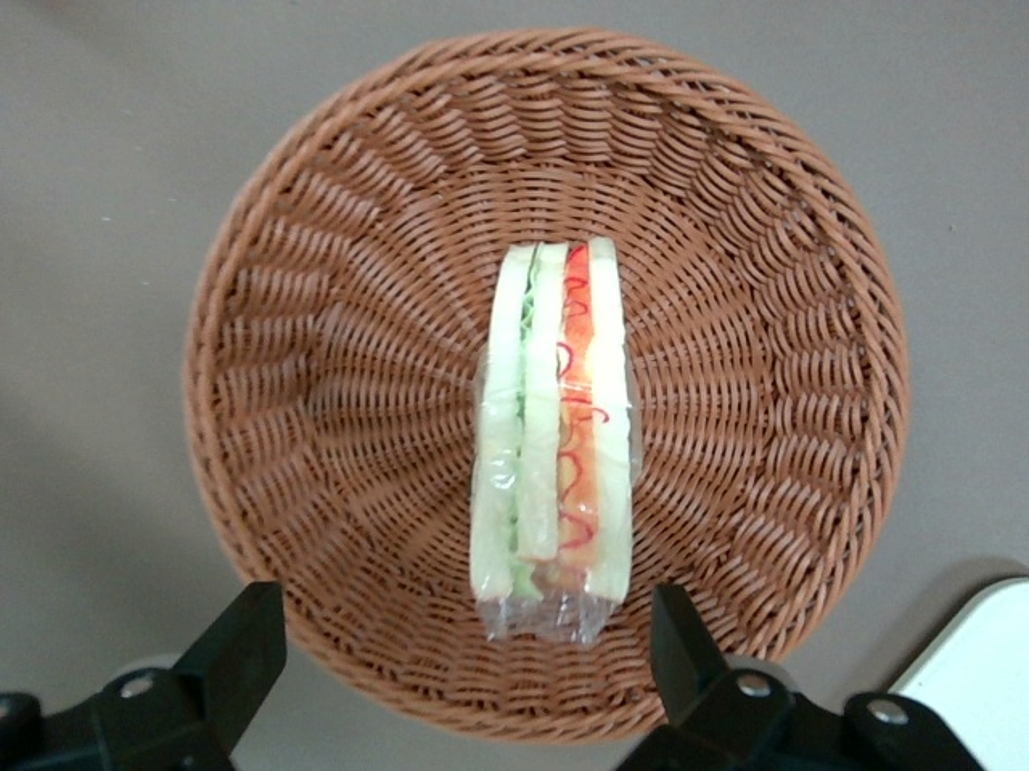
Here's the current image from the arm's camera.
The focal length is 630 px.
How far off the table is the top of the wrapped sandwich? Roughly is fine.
It reaches 0.13 m.
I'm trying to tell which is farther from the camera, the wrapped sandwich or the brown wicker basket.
It's the brown wicker basket.
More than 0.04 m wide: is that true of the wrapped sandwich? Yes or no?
yes
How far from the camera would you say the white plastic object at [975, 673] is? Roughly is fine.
0.31 m or so.
